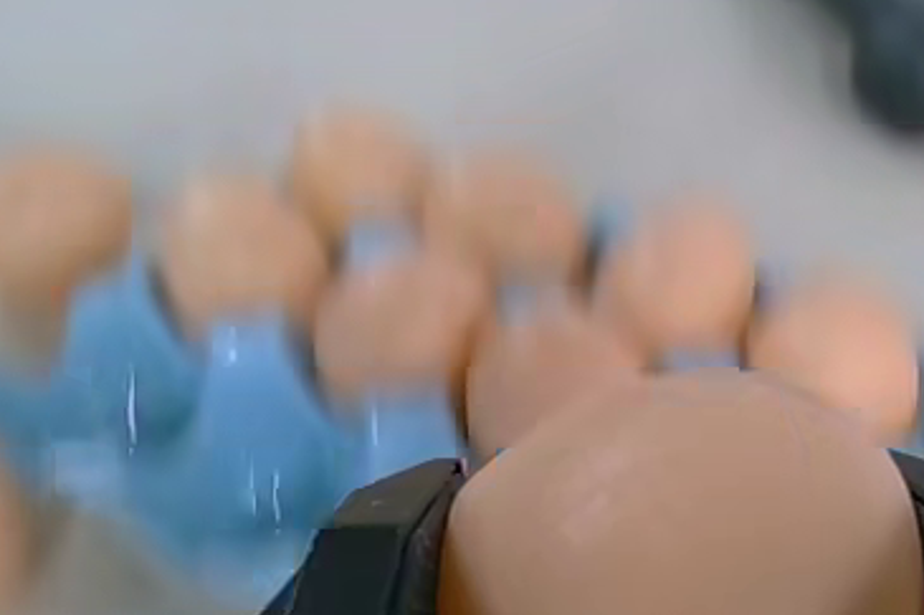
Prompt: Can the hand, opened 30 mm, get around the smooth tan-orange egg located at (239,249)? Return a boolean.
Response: false

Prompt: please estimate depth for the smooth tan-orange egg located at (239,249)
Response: 9.5 in

